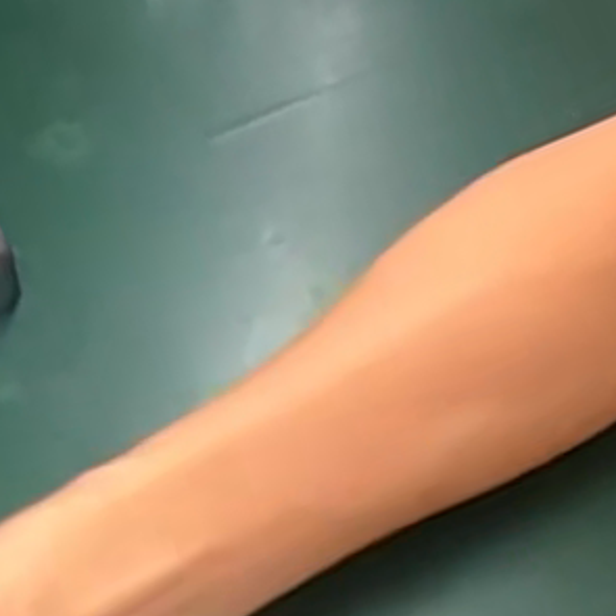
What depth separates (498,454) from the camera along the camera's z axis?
310mm

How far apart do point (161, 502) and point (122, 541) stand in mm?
13

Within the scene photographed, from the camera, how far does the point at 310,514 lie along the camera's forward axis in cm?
28.1

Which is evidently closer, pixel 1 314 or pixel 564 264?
pixel 564 264

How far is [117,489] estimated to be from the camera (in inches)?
10.30

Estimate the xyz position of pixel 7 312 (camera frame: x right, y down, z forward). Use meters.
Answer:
(-0.099, 0.001, 0.380)

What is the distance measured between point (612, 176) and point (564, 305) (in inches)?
1.54

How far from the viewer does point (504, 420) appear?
1.001ft

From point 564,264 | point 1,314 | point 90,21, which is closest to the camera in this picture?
point 564,264

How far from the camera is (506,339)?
302 mm

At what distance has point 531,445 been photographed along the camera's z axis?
317 mm

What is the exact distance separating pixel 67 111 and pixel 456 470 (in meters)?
0.232

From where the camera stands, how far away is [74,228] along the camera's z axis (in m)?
0.417

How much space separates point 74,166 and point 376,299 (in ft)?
0.568

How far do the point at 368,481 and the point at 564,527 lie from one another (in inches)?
2.96

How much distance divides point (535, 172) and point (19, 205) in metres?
0.184

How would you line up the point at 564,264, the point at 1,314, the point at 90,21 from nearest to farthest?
the point at 564,264
the point at 1,314
the point at 90,21

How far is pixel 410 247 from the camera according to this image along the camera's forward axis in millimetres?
321

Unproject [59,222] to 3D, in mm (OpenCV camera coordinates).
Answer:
(-89, -31, 417)

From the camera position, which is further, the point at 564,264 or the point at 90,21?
the point at 90,21

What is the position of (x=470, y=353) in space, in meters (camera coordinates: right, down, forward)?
(0.040, 0.012, 0.298)

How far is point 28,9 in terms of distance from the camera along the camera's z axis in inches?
19.70
